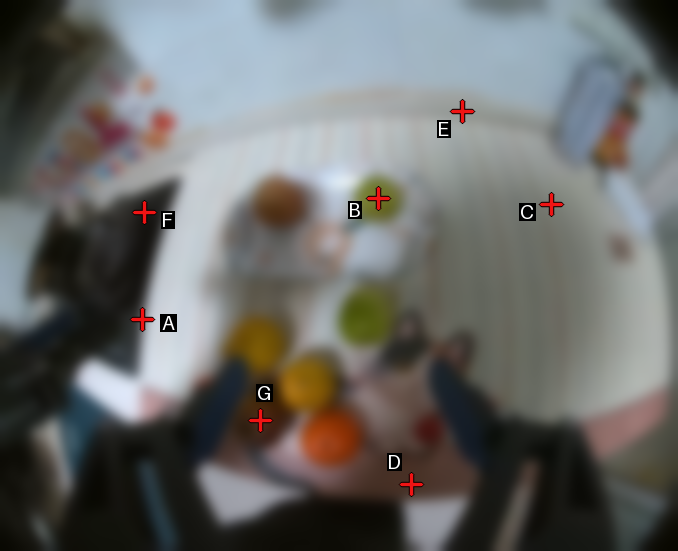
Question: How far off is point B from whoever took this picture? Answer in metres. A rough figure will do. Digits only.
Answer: 0.27

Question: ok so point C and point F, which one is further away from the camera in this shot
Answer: point F

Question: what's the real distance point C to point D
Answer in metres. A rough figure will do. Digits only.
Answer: 0.43

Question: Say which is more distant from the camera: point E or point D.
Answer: point E

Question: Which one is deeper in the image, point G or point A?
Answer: point A

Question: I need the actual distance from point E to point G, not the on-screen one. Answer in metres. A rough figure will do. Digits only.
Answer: 0.53

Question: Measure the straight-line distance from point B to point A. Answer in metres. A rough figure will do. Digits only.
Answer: 0.43

